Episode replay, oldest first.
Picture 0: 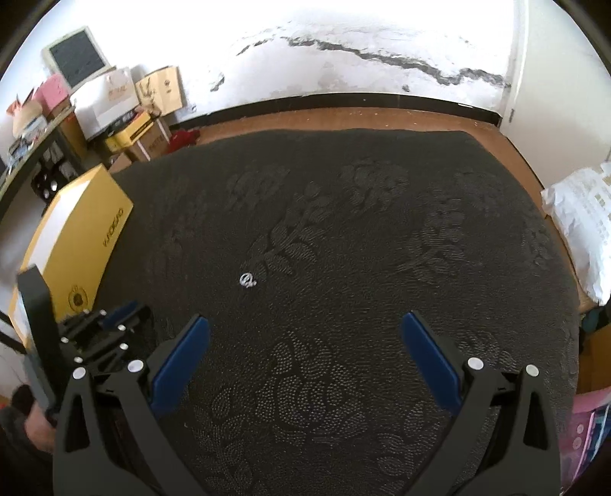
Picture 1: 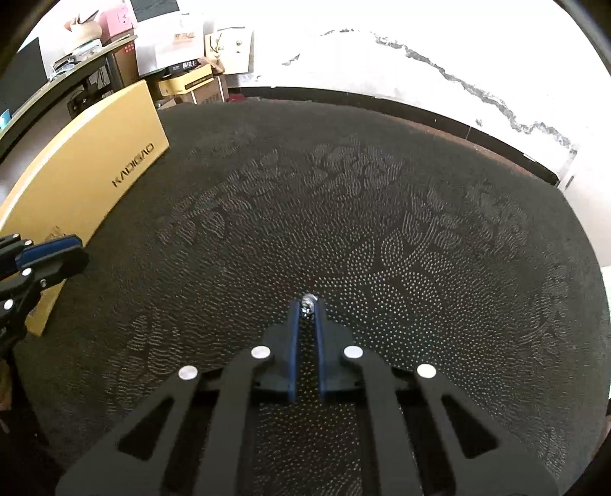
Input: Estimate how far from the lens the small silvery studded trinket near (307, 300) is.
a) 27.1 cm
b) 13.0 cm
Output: b
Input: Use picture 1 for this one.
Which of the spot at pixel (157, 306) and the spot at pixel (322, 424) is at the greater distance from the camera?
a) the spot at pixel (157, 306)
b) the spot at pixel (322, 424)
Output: a
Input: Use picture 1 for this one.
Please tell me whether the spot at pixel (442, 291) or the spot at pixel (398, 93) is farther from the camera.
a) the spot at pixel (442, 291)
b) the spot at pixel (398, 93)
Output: b
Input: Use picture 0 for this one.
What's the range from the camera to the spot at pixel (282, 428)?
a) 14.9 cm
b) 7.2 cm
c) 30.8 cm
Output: a
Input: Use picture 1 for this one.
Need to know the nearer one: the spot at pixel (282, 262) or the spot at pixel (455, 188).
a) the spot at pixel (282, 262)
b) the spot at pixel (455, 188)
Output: a
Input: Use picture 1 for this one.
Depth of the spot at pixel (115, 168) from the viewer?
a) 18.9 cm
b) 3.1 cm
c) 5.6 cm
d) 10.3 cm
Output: a
